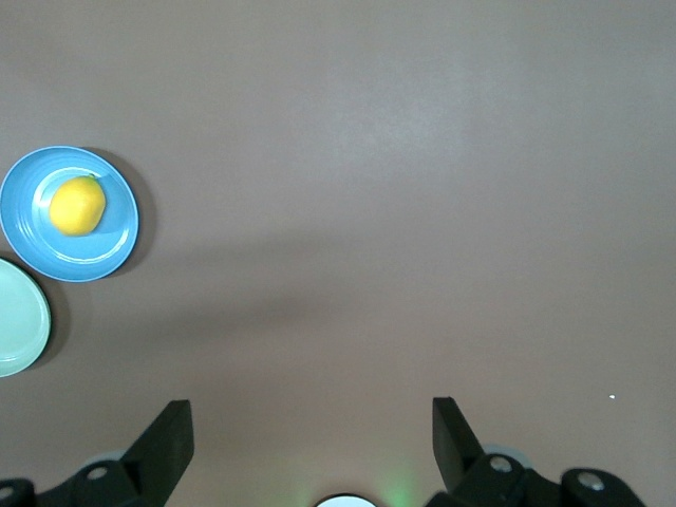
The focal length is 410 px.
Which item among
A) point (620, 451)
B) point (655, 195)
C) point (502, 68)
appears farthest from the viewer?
point (620, 451)

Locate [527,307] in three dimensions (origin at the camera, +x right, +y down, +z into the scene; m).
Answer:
(0.301, 0.085, 0.654)

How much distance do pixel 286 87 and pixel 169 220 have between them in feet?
0.86

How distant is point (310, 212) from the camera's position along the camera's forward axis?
0.62 metres

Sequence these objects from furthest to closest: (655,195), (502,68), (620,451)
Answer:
(620,451)
(655,195)
(502,68)

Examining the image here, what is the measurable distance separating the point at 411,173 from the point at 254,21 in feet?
1.01

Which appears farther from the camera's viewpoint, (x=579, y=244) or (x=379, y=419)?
(x=379, y=419)

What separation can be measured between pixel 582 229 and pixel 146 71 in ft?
2.26

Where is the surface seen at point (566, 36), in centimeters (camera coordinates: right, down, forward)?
(32.1, -31.1, 57.5)

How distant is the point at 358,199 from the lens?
0.61 meters

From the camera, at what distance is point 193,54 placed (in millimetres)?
571

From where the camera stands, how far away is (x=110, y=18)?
56.0 centimetres

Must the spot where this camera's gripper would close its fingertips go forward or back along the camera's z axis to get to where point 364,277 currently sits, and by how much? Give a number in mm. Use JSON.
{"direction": "forward", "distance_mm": 475}

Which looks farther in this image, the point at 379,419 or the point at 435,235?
the point at 379,419

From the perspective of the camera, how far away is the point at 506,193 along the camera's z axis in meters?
0.62

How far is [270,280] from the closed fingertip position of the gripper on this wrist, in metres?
0.48

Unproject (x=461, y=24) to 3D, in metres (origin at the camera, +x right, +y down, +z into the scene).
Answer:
(0.170, -0.324, 0.570)

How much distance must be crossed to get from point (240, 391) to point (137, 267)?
257mm

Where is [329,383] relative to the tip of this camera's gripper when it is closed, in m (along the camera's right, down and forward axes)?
(-0.008, 0.153, 0.510)

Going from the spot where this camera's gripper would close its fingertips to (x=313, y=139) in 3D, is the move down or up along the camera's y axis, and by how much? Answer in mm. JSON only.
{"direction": "up", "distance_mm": 228}

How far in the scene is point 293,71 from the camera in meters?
0.58

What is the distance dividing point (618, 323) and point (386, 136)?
48.6 centimetres

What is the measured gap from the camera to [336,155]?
1.974 ft

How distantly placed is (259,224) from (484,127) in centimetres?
36.3

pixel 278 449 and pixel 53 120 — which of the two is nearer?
pixel 53 120

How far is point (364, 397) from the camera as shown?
2.230 ft

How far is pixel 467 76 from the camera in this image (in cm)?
58.3
